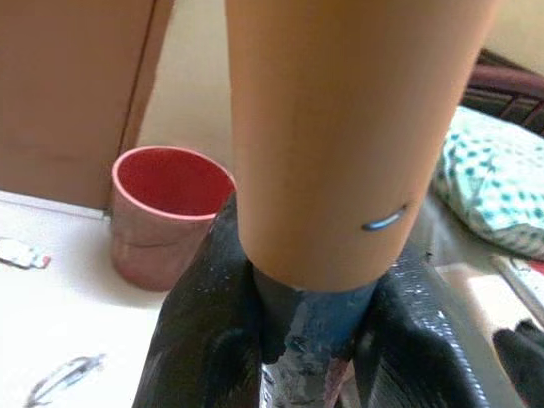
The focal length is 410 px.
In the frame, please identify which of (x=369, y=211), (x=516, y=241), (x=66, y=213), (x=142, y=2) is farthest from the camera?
(x=66, y=213)

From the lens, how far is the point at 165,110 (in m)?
0.99

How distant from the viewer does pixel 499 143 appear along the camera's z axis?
0.71 meters

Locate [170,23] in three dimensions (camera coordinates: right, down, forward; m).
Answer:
(-0.222, -0.396, 0.876)

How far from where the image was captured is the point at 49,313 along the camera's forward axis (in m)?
0.89

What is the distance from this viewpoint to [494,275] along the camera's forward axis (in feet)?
2.02

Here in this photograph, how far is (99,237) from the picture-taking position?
1.10m

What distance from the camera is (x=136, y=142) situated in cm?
103.8

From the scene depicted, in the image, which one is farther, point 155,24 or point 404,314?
point 155,24

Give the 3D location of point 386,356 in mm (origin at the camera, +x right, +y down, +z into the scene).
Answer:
(18, 23, 64)

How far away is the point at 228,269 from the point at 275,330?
0.53 inches

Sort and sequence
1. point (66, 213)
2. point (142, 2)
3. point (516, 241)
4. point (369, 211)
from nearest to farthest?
point (369, 211), point (516, 241), point (142, 2), point (66, 213)

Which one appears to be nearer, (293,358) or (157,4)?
(293,358)

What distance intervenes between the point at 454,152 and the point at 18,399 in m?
0.91

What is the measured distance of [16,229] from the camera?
1.01m

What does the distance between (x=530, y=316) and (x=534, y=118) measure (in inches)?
26.69

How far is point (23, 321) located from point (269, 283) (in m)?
0.98

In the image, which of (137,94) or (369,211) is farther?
(137,94)

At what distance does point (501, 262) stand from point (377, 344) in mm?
664

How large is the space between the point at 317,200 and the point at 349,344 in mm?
29

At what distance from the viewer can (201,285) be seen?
0.06 meters

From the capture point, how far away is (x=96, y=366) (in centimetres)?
84.5

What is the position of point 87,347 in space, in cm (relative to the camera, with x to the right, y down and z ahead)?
(-39.4, 30.7, 86.8)
